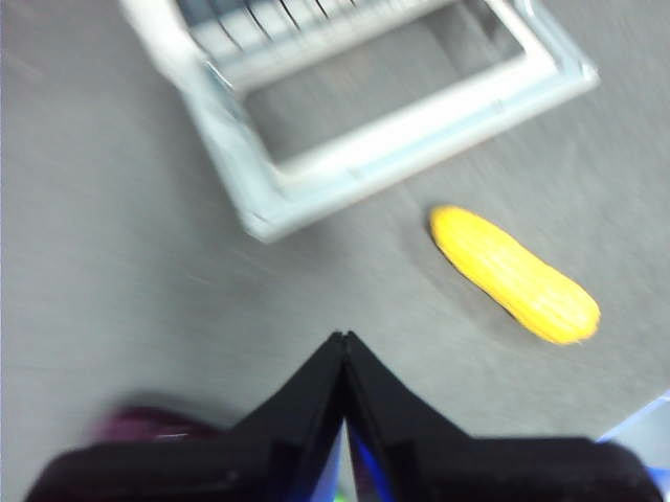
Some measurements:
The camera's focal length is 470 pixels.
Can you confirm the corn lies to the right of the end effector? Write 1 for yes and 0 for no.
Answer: 1
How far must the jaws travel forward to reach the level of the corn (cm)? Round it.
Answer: 20
